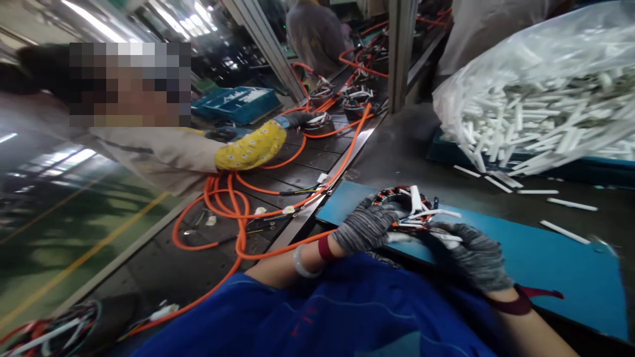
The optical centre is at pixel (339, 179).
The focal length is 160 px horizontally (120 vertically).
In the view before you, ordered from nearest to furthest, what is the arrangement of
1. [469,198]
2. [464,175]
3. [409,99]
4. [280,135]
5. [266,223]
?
[469,198] → [464,175] → [266,223] → [280,135] → [409,99]

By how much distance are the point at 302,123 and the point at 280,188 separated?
12.03 inches

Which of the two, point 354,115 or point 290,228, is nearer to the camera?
point 290,228

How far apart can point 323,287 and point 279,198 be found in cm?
33.1

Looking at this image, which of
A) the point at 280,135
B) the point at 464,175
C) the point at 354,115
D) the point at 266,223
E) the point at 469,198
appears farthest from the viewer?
the point at 354,115

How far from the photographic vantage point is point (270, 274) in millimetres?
264

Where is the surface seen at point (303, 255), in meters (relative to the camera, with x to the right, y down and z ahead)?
(-0.066, 0.182, 0.281)

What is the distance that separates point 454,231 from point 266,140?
1.837 feet

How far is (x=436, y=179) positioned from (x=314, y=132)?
0.453 metres

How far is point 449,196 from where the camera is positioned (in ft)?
1.194

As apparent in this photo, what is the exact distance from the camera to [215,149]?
471mm

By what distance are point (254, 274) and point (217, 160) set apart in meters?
0.425

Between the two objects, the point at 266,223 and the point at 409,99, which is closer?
the point at 266,223

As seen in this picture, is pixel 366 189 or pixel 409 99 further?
pixel 409 99

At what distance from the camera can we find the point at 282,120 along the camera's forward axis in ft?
1.650

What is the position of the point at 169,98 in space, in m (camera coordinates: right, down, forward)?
(-0.607, -0.381, 0.552)

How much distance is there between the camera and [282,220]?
0.434 meters

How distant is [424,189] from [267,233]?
0.448m

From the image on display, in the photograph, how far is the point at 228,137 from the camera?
0.744 m

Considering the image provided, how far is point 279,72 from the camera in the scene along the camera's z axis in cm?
71.0

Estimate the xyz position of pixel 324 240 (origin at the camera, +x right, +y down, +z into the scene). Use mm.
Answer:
(-28, 147, 280)

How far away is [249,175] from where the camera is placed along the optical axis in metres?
0.590

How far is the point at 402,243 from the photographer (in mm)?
326
